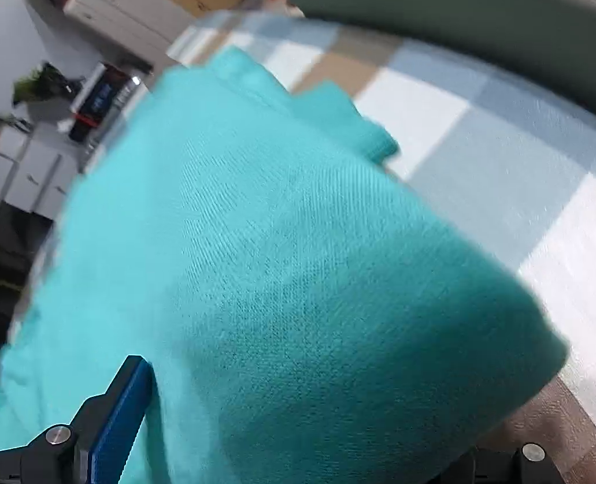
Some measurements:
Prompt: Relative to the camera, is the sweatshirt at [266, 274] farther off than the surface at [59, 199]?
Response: nope

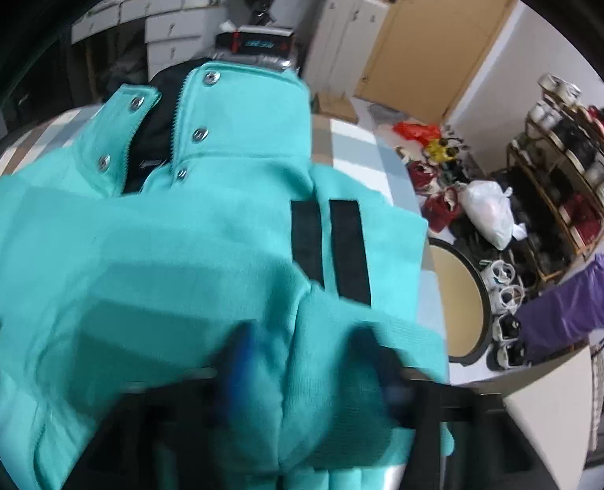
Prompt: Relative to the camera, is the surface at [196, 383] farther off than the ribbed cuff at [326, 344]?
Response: nope

